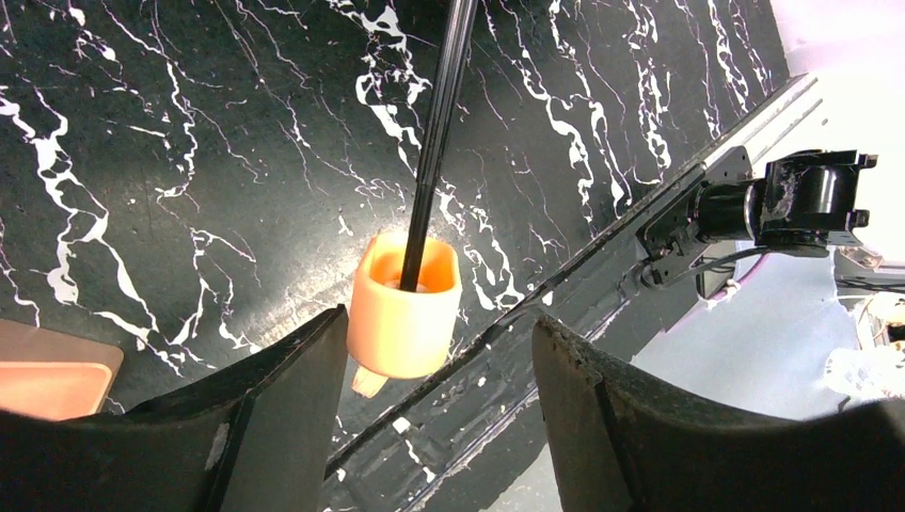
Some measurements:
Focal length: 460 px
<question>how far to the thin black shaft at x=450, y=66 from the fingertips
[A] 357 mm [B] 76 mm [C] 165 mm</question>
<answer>B</answer>
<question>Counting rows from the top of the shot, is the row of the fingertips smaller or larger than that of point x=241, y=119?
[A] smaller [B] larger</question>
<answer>B</answer>
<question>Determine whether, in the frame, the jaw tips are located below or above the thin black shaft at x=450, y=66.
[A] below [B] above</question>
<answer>A</answer>
